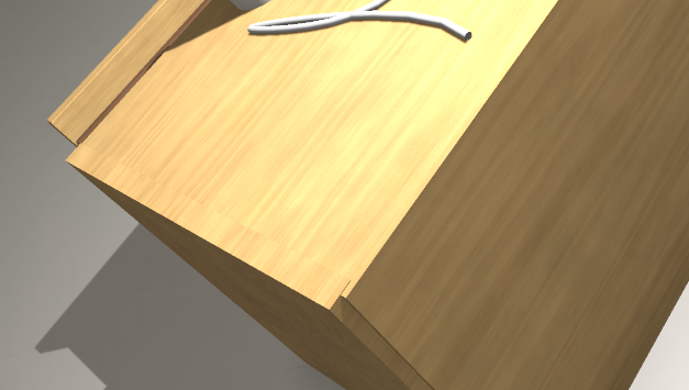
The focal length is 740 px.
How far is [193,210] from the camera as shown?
413 mm

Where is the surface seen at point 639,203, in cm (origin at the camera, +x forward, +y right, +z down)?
(49.7, 20.1, 0.6)

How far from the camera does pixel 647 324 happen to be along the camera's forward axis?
1.848 ft

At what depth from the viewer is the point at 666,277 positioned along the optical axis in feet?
1.851

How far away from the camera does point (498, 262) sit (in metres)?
0.397

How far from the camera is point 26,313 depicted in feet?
3.384

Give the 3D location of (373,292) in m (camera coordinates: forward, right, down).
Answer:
(0.333, 0.013, 0.044)

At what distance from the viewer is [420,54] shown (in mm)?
399

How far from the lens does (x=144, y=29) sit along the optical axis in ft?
2.116

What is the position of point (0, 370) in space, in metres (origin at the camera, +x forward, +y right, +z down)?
(0.982, -0.451, 0.231)

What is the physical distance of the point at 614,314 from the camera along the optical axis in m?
0.517

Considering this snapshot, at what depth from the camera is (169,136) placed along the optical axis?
0.474m
